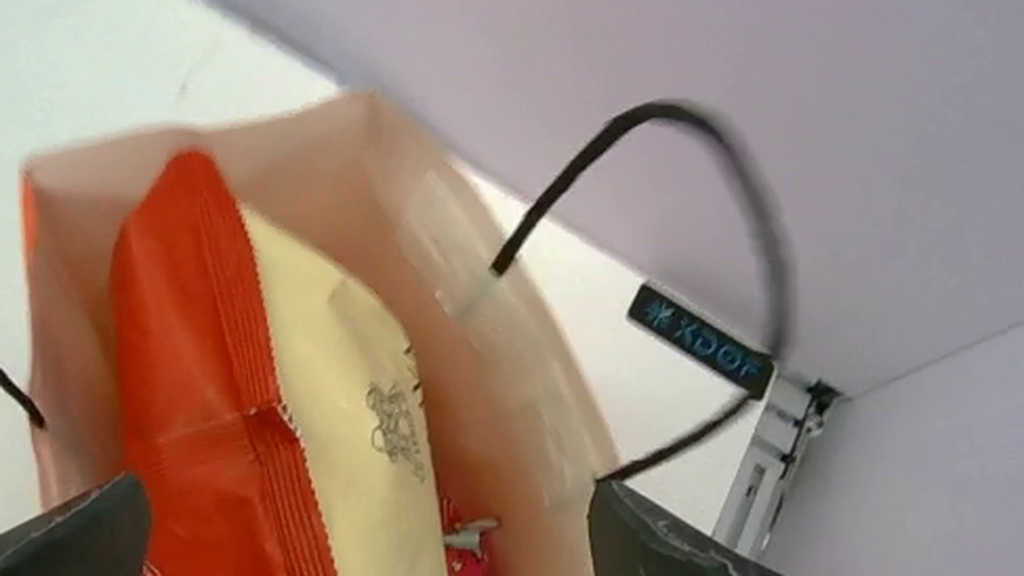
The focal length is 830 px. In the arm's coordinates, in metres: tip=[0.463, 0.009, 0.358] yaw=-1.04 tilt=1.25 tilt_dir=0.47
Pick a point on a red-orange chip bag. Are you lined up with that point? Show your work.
Red-orange chip bag: at (236, 545)
Spot straight below the gripper: (332, 555)
Error right in the picture ≈ -0.023 m
Error up in the picture ≈ 0.002 m
Picture right, in the arm's axes = (cos(yaw), sin(yaw)) = (cos(-1.04), sin(-1.04)) = (0.506, -0.862)
Picture up, in the arm's axes = (-sin(yaw), cos(yaw)) = (0.862, 0.506)
Move = error right × picture right + error up × picture up = -0.023 × (0.506, -0.862) + 0.002 × (0.862, 0.506) = (-0.010, 0.021) m
Goal = tip + move = (0.463, 0.009) + (-0.010, 0.021) = (0.453, 0.030) m
Length of the move = √((-0.010)² + 0.021²) = 0.023 m
Lined up (within 0.02 m)? 0.023 ≥ 0.02, so no
